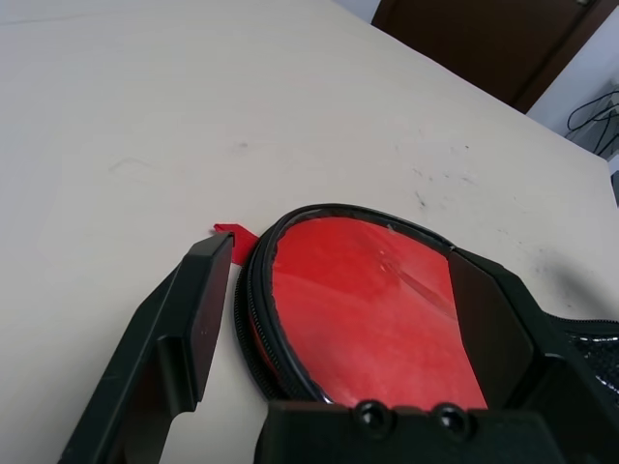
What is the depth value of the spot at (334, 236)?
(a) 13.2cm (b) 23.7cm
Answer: b
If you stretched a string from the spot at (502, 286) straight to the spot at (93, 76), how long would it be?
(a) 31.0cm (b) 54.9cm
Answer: a
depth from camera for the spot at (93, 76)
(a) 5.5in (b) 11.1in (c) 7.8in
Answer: b
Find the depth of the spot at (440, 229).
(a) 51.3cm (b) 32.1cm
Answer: b
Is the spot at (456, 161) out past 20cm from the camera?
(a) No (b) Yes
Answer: b
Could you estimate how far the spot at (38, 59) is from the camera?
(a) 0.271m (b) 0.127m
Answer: a
